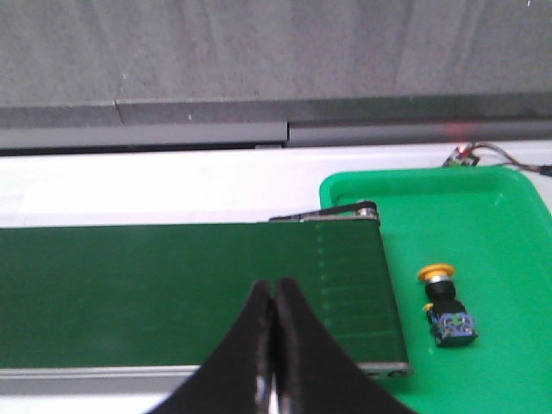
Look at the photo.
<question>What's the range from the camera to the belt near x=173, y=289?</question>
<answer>39.6 cm</answer>
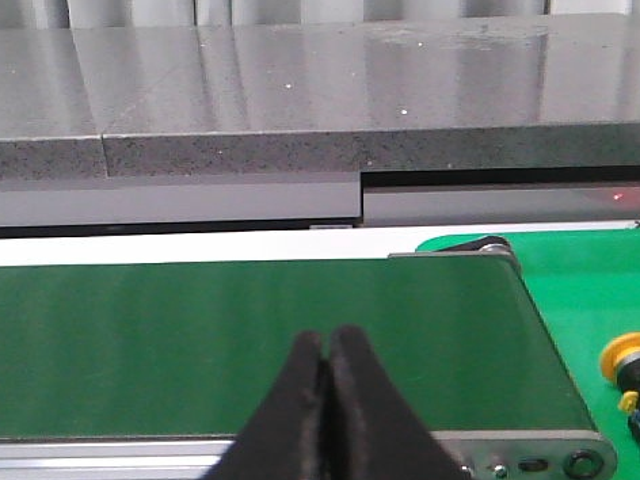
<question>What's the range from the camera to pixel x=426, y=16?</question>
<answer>111.0 cm</answer>
